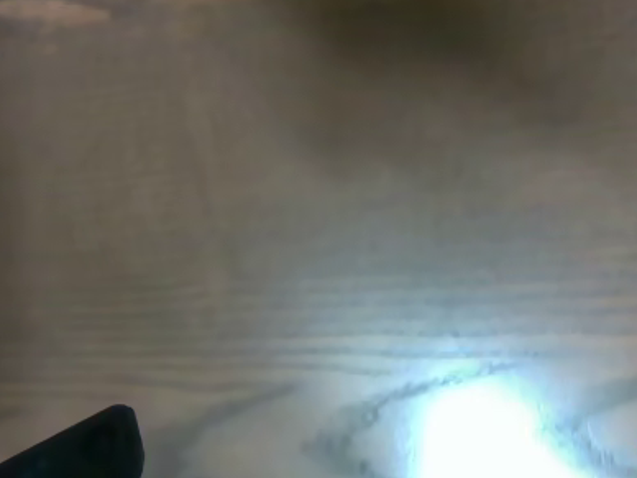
Say the depth of the point at (256, 163). Report lengths in inches.
10.1
Looking at this photo, what's the depth of the point at (490, 472) in inches?
9.8
what's the real distance the point at (490, 472) to the point at (235, 184)
Report lengths in inches.
7.3
Find the distance between the point at (153, 61) and the camera. Report lengths in inches.
10.4
Estimate the distance from the camera to the point at (550, 324). Report lengths in inches.
9.2
If I'm looking through this camera, how far away is the point at (422, 475) in inches?
10.1
Estimate how far from the lens the point at (235, 184) is. Report lengths in inches.
10.3
How far is the point at (422, 475) away from the point at (153, 61) in inches?
9.3
